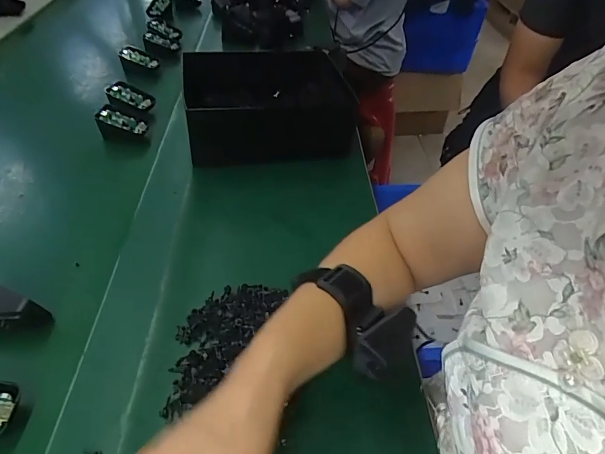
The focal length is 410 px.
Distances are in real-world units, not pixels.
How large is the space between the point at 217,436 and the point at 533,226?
201 mm

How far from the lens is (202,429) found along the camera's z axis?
0.729 ft

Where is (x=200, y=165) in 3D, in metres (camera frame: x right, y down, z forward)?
(-0.137, -0.082, 0.553)

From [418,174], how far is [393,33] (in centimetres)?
67.6

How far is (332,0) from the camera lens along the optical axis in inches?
41.57

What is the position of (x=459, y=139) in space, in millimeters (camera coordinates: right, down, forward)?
(371, -206, 975)

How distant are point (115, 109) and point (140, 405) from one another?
43.3 centimetres

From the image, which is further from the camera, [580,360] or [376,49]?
[376,49]

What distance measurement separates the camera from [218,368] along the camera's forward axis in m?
0.350

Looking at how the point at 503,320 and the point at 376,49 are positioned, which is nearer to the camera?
the point at 503,320

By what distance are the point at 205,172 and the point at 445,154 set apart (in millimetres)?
667

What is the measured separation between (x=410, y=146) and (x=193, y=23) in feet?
3.897

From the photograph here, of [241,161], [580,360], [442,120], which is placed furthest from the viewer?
[442,120]

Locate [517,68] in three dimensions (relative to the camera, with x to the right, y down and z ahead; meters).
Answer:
(0.449, -0.330, 0.864)

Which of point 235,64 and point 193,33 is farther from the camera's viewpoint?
point 193,33

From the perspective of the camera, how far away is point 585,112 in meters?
0.202

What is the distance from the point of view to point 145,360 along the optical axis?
35.8cm

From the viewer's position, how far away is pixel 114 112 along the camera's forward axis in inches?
23.25

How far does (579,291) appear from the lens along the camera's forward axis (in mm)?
200

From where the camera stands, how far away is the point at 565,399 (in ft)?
0.635

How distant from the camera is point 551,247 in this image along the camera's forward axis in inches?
8.32

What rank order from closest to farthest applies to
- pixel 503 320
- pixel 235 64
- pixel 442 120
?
1. pixel 503 320
2. pixel 235 64
3. pixel 442 120

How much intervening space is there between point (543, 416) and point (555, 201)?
105 mm
